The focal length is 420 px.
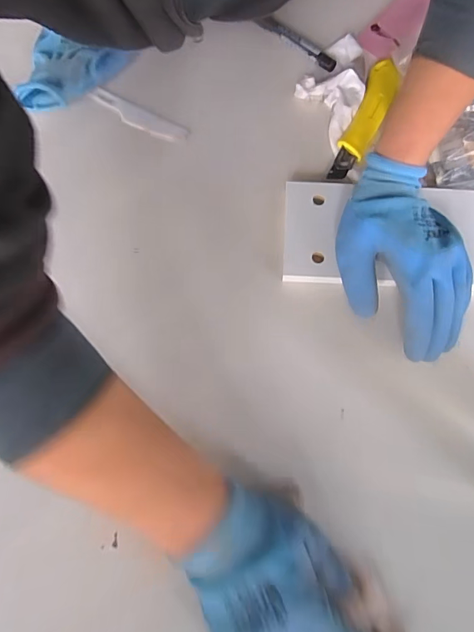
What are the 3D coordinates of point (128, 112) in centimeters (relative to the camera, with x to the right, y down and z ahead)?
(-11.6, -22.7, 45.2)

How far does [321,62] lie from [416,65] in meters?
0.16

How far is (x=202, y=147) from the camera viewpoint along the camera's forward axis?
0.44m

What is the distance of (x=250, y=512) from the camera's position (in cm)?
31.6

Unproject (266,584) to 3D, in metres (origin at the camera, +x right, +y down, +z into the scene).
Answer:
(0.023, 0.175, 0.305)

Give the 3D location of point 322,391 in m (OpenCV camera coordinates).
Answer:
(0.079, 0.063, 0.377)

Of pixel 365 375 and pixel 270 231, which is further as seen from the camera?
pixel 270 231

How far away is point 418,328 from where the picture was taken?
0.33m

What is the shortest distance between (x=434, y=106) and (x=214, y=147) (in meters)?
0.23

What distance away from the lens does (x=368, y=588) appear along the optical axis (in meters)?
0.34

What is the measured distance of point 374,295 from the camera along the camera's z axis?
0.35 m

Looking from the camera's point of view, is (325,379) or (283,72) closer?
(325,379)

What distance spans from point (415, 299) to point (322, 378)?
108 mm

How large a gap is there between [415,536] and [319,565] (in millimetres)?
86

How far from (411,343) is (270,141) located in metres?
0.26

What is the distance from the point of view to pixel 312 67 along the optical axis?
44.2 centimetres

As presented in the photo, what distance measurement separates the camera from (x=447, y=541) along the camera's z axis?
1.126 feet

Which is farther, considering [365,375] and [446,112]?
[365,375]

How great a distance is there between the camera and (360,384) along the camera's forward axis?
14.72 inches

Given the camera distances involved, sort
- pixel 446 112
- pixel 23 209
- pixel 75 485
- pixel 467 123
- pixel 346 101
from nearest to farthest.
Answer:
pixel 23 209, pixel 75 485, pixel 446 112, pixel 467 123, pixel 346 101

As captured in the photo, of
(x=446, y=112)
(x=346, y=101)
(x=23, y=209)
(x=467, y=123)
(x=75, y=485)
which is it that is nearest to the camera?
(x=23, y=209)

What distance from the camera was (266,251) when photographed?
40.7cm

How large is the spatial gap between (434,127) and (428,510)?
0.31 metres
